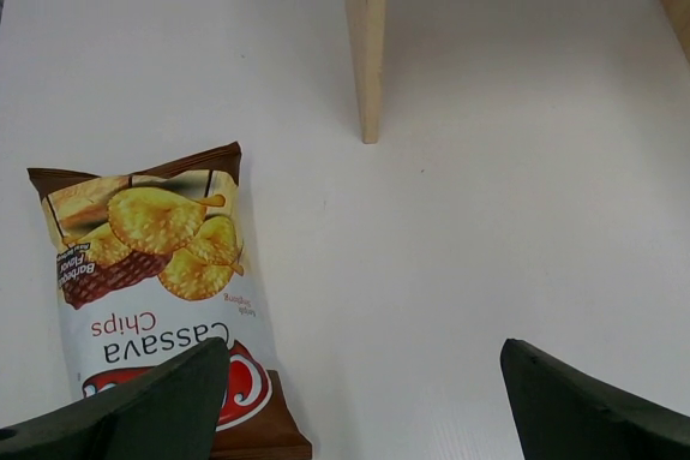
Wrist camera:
**How far forward must the end effector still travel before its fingertips draw even with the bag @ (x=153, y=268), in cm? Leave out the unit.**
15.0

**Is the gripper more to the left than the bag is?**
no

